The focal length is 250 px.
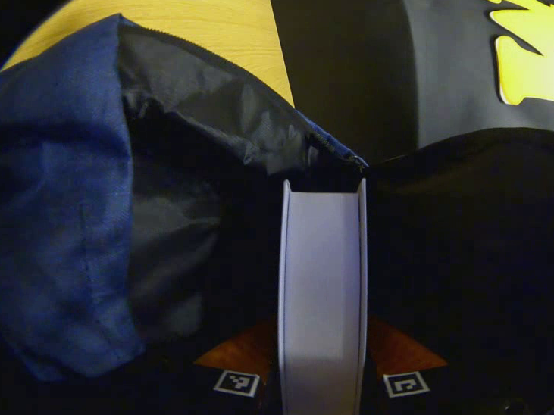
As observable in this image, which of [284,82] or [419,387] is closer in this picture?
[419,387]

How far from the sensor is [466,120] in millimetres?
262

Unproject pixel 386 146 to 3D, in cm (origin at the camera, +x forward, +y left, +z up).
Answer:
(33.9, -16.9, 11.2)

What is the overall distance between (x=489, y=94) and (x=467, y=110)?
0.06 meters

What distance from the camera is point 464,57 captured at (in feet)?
0.65

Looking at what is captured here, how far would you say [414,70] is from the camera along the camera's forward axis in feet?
0.79

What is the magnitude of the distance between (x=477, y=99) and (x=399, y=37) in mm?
162

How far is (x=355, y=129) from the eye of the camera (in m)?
0.34

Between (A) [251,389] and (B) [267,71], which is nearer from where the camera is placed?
(A) [251,389]

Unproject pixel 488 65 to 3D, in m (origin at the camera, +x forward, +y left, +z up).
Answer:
(0.188, -0.292, 0.253)

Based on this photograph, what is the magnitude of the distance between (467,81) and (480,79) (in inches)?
0.98

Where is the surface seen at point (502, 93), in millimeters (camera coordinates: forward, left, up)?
(208, -337, 216)

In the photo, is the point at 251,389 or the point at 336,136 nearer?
the point at 251,389

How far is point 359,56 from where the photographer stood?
0.26 m

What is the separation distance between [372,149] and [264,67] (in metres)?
0.22

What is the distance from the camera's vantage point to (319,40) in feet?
0.85

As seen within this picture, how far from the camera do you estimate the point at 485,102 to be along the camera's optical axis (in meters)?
0.23

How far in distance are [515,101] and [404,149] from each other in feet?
0.79

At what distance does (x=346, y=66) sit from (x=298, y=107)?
0.11 metres

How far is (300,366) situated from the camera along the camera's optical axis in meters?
0.08

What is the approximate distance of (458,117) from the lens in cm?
26.3
